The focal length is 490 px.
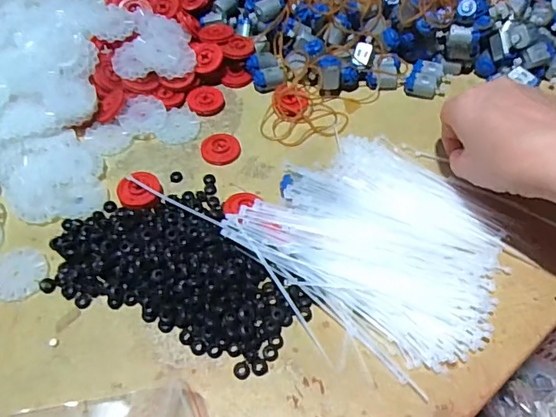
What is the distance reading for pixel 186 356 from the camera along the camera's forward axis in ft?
1.013

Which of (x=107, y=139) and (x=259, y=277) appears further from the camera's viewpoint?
(x=107, y=139)

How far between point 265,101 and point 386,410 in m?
0.279

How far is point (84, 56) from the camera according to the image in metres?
0.424

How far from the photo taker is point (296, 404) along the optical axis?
0.291 meters

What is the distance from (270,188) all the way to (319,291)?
0.101m

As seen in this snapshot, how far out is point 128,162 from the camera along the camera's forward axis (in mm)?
405

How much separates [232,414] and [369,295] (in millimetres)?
113

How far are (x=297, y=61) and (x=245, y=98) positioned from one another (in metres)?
0.060

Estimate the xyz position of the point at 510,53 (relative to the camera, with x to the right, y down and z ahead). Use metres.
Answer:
(0.210, -0.140, 0.443)

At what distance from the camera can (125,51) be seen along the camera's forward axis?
438 mm

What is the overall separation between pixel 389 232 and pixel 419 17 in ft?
0.698

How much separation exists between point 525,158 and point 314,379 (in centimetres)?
18.4

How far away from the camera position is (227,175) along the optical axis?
0.398 m

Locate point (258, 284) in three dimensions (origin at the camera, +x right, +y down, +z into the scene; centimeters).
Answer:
(-1.3, 5.1, 33.2)

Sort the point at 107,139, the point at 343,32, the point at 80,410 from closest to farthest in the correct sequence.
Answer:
the point at 80,410
the point at 107,139
the point at 343,32

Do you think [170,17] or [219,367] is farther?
[170,17]

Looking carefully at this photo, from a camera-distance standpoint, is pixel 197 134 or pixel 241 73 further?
pixel 241 73

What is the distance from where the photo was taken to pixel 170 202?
0.365m

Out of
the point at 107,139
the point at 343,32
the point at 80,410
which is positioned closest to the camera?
the point at 80,410

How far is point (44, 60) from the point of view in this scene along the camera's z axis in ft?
1.332

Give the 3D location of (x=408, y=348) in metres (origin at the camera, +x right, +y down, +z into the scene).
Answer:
(0.081, 0.087, 0.304)

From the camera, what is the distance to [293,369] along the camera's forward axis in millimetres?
303
